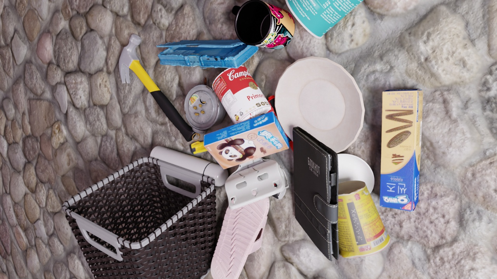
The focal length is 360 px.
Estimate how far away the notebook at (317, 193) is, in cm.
66.0
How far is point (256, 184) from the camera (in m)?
0.714
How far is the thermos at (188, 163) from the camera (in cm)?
89.2
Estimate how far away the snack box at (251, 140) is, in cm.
71.9
